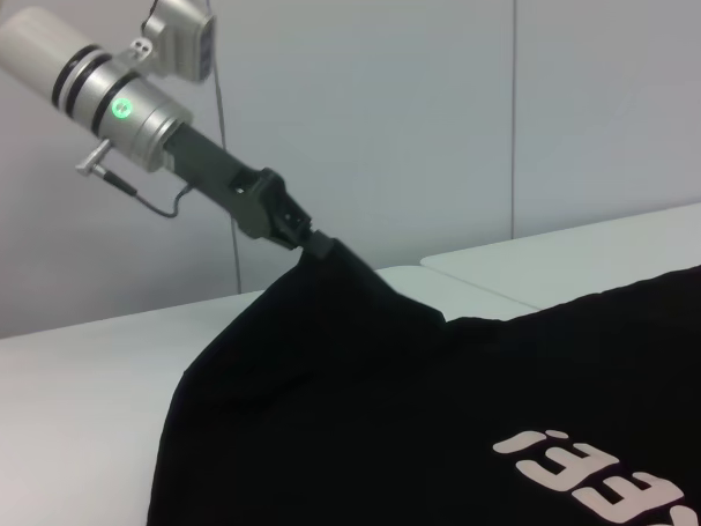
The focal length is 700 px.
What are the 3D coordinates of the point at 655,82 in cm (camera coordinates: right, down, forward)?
(44.6, -26.4, 102.9)

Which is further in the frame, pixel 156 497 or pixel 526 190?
pixel 526 190

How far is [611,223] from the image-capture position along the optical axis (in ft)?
3.385

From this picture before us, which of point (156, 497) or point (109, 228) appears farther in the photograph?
point (109, 228)

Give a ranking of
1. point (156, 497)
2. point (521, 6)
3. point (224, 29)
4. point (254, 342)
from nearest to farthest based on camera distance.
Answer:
point (156, 497)
point (254, 342)
point (224, 29)
point (521, 6)

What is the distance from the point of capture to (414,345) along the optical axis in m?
0.561

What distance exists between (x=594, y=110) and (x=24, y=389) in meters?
0.809

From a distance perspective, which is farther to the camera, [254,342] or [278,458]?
[254,342]

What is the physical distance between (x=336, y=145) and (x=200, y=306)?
26.6cm

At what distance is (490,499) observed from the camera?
370mm

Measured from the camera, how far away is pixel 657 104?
1041mm

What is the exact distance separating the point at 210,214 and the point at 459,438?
49.9 centimetres

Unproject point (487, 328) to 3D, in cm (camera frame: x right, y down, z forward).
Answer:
(11.9, 5.7, 60.3)

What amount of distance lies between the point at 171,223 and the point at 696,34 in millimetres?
805

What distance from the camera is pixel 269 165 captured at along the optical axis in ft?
2.785

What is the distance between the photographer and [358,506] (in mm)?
371

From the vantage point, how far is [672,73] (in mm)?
1037

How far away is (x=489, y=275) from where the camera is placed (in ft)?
2.646

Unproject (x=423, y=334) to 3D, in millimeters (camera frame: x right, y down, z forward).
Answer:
(59, 59, 570)

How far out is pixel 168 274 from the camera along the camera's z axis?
83.7 cm

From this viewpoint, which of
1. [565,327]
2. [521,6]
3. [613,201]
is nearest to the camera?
[565,327]

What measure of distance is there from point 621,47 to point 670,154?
0.194 m

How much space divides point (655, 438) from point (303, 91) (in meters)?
0.574
